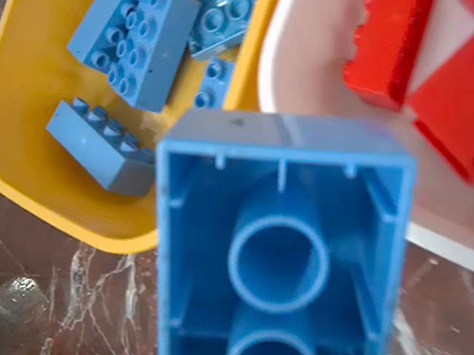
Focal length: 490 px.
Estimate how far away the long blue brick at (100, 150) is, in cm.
26.2
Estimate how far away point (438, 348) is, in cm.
21.0
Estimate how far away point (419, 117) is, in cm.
17.6
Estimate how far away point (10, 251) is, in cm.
33.6
